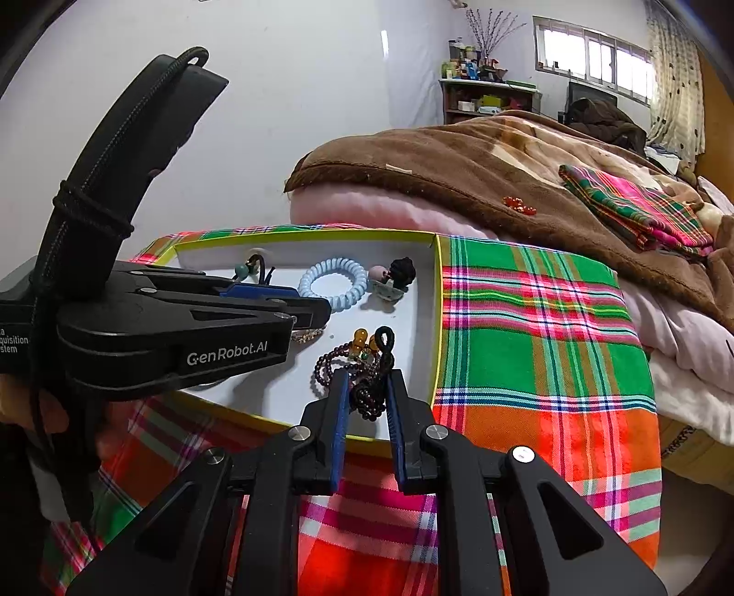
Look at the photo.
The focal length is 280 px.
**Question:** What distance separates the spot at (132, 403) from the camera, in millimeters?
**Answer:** It's 154 millimeters away.

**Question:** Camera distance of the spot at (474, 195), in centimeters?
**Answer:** Estimated at 33.8 centimeters.

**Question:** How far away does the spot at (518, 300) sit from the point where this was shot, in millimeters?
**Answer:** I'd estimate 185 millimeters.

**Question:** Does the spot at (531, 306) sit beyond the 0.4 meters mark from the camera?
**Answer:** Nope.

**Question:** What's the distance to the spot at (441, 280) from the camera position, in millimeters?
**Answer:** It's roughly 159 millimeters from the lens.

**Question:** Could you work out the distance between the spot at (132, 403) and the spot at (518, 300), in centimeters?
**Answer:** My estimate is 30.3 centimeters.

